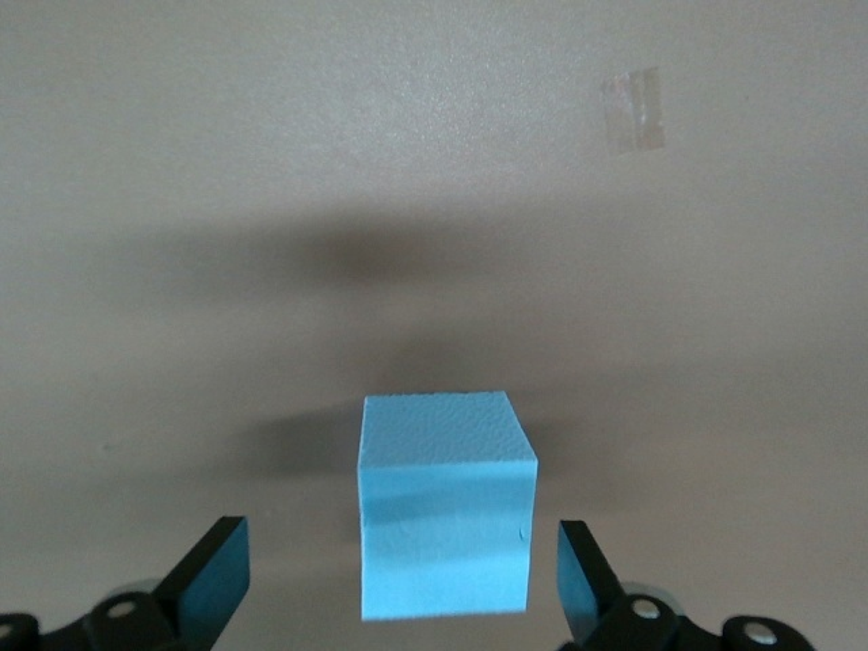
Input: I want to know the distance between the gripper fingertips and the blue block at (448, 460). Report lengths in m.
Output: 0.027 m
